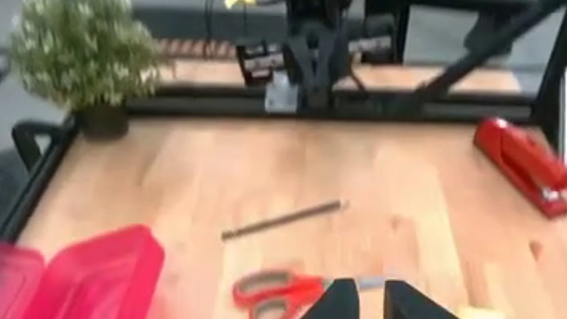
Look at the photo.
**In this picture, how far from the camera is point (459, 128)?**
0.803 meters.

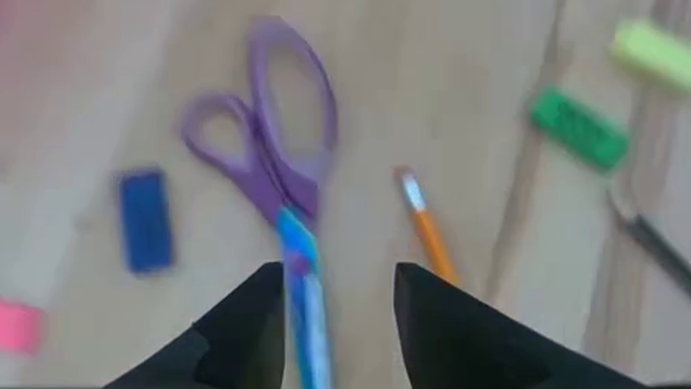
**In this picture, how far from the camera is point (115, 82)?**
0.245 meters.

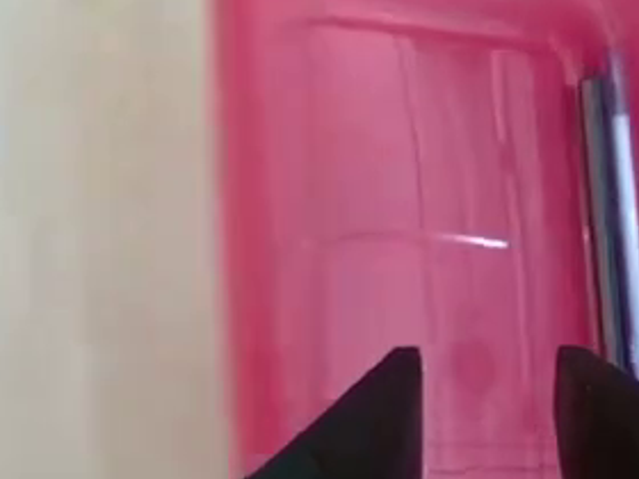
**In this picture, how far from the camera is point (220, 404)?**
0.217 meters.

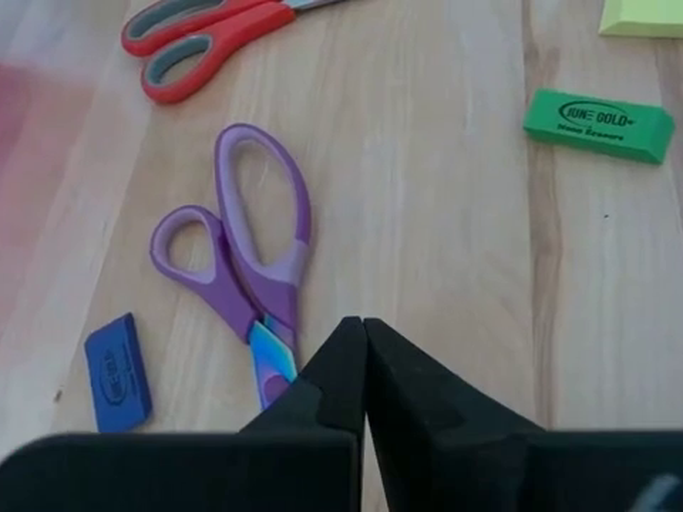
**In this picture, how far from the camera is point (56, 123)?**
0.263 meters.

